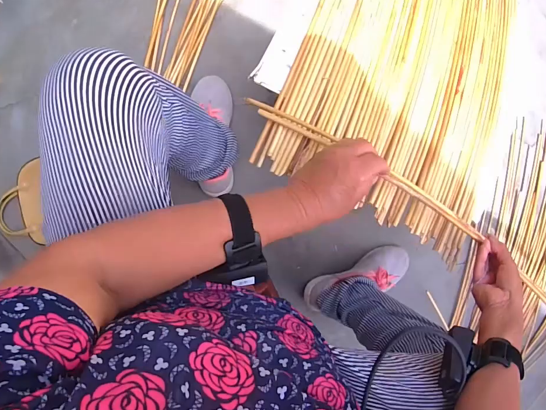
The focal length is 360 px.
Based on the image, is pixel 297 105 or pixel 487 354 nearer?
pixel 487 354

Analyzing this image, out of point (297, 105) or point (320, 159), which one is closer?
point (320, 159)

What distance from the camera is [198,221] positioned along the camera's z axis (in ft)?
1.005

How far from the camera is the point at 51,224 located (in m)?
0.315

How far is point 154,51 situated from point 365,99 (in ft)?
1.538

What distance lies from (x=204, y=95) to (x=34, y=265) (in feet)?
1.781

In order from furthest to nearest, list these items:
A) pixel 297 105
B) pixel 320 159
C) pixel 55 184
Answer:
pixel 297 105
pixel 320 159
pixel 55 184

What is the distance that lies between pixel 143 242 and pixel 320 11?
44.8 cm

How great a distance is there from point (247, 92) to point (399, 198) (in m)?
0.391

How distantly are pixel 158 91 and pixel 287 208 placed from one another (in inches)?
7.34

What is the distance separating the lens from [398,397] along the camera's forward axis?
355mm

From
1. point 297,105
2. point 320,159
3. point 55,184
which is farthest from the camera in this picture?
point 297,105

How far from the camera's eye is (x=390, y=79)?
1.683ft

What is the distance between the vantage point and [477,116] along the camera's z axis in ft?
1.744

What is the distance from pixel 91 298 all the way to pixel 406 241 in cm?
74.2

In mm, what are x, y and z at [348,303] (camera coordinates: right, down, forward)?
(145, 174, 641)

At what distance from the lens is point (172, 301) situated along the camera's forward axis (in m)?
0.326

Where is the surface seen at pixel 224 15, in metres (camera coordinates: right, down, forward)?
(-0.080, -0.423, 0.724)

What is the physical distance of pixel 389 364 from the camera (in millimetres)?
393

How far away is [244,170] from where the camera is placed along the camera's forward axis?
75.4 centimetres

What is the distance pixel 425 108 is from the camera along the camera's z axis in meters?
0.521

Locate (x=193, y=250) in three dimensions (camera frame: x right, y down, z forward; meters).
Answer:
(-0.067, 0.038, 0.297)

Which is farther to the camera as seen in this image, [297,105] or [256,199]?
[297,105]
